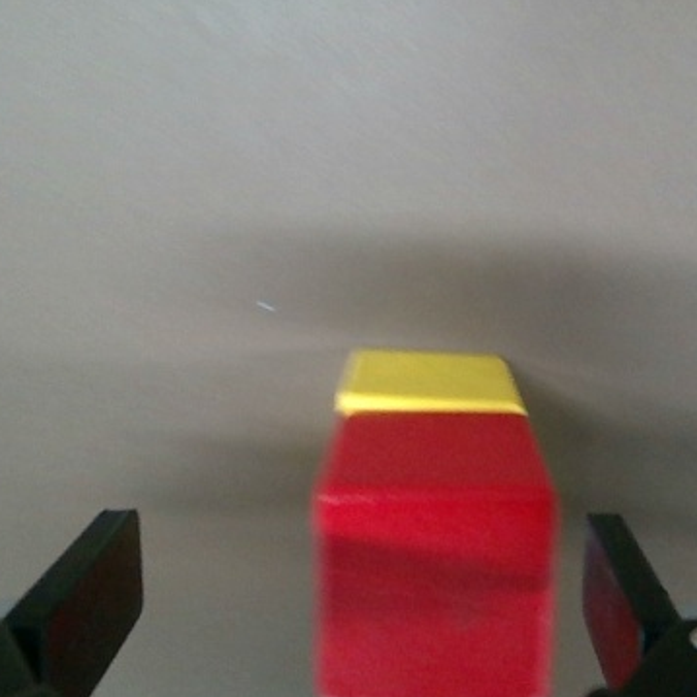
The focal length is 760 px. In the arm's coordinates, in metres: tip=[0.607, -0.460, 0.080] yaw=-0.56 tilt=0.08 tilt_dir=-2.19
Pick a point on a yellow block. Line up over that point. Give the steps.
Yellow block: pixel (387, 381)
Spot straight below the gripper: (364, 529)
Offset right in the image ≈ 0.002 m
Offset up in the image ≈ 0.013 m
Image right, in the arm's axes = (cos(yaw), sin(yaw)) = (cos(-0.56), sin(-0.56)) = (0.847, -0.531)
Image up, in the arm's axes = (-sin(yaw), cos(yaw)) = (0.531, 0.847)
Move = offset right * image right + offset up * image up = 0.002 * (0.847, -0.531) + 0.013 * (0.531, 0.847) = (0.009, 0.010) m
New position = tip + move = (0.607, -0.460) + (0.009, 0.010) = (0.616, -0.450) m
Length of the move = sqrt(0.009^2 + 0.010^2) = 0.013 m
Lined up before the move (within 0.02 m)? 0.013 < 0.02, so yes
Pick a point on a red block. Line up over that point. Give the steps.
Red block: pixel (433, 503)
Spot straight below the gripper: (364, 529)
Offset right in the image ≈ 0.015 m
Offset up in the image ≈ 0.010 m
Image right, in the arm's axes = (cos(yaw), sin(yaw)) = (cos(-0.56), sin(-0.56)) = (0.847, -0.531)
Image up, in the arm's axes = (-sin(yaw), cos(yaw)) = (0.531, 0.847)
Move = offset right * image right + offset up * image up = 0.015 * (0.847, -0.531) + 0.010 * (0.531, 0.847) = (0.018, 0.001) m
New position = tip + move = (0.607, -0.460) + (0.018, 0.001) = (0.625, -0.459) m
Length of the move = sqrt(0.018^2 + 0.001^2) = 0.018 m
Lined up before the move (within 0.02 m)? 0.018 < 0.02, so yes
